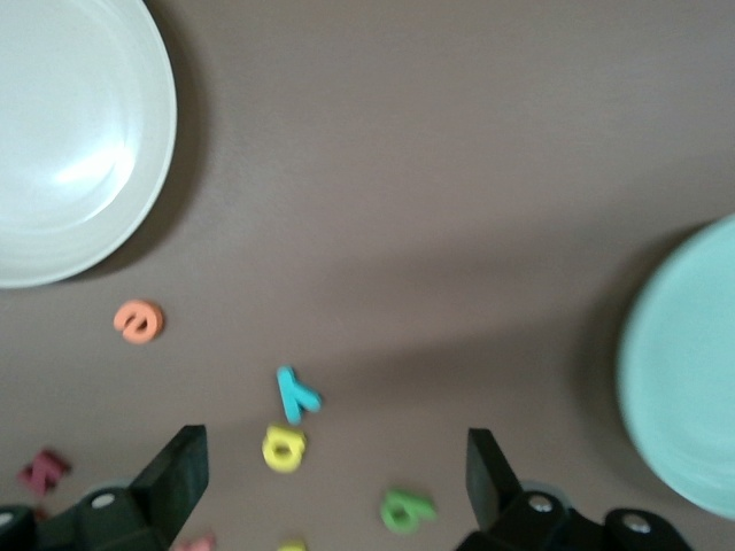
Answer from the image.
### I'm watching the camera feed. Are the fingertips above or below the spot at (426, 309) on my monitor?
below

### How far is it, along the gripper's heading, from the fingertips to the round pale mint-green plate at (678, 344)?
11.7 centimeters

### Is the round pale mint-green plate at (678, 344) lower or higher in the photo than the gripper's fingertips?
higher

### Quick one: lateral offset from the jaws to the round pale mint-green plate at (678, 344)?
20.9 centimeters to the right

